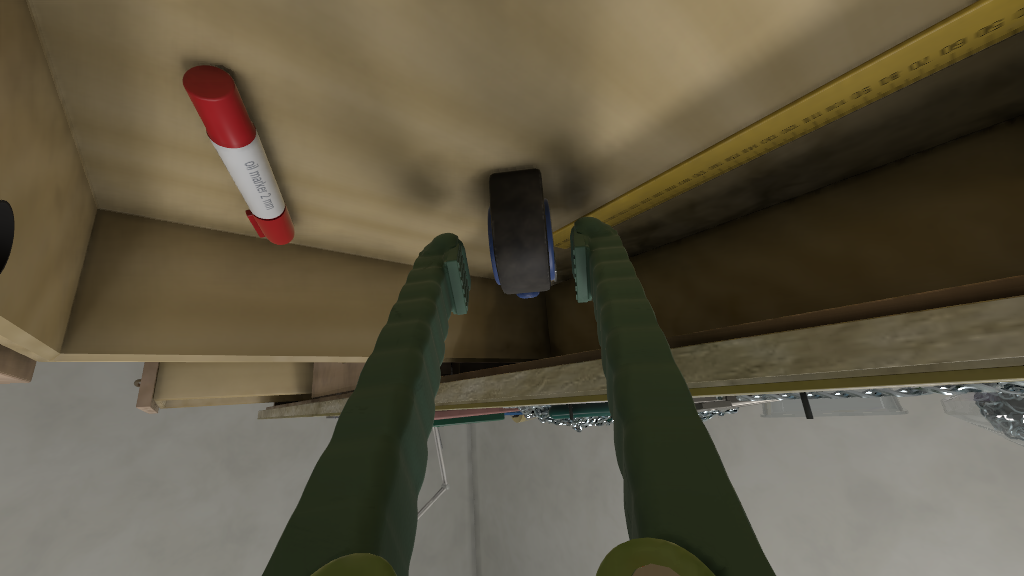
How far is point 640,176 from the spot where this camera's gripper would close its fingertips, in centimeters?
9.8

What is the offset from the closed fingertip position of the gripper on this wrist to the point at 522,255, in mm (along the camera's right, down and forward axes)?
(2, -1, -15)

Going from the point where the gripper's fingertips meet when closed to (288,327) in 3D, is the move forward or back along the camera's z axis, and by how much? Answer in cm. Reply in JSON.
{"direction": "forward", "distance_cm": 5.3}

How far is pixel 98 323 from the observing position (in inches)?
8.75

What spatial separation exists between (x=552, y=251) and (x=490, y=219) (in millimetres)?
42

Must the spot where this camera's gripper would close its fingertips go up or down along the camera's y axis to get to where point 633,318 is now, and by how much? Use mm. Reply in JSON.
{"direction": "down", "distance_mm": 28}

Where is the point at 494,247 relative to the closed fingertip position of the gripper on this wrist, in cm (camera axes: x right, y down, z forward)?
(-1.4, -0.6, -1.4)

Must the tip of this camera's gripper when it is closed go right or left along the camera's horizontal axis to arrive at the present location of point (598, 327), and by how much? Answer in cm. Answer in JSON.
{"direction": "right", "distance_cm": 3.1}

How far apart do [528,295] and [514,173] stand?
0.080 m

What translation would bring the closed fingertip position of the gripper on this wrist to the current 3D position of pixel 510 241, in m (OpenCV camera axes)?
(-0.005, -0.009, -0.016)

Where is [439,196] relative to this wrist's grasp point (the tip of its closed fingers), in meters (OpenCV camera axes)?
(-0.053, -0.044, 0.019)

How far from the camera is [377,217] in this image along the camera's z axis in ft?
0.898

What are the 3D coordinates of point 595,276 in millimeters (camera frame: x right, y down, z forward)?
(37, -5, 166)

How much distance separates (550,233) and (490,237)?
0.117 ft

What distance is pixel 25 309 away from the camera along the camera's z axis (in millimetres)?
156

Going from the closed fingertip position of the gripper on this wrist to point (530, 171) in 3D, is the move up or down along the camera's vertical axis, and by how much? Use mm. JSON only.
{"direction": "up", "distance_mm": 52}

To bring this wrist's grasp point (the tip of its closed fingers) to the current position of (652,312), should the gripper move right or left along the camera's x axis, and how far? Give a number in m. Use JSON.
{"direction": "right", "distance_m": 0.043}

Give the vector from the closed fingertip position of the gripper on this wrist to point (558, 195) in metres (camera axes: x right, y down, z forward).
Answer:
(0.028, -0.047, 0.029)

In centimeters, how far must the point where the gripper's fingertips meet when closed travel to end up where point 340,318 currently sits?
17.2

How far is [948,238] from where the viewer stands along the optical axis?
0.229 meters
